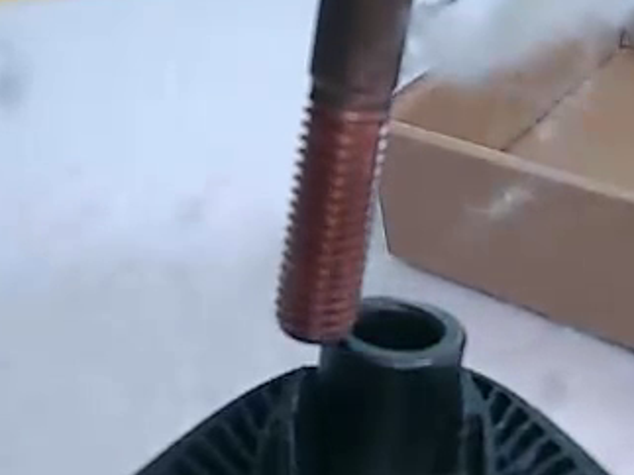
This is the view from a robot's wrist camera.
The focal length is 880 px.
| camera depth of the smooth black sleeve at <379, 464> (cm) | 11.6 |
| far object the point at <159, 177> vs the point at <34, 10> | point at <34, 10> |
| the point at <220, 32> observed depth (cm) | 37.6 |
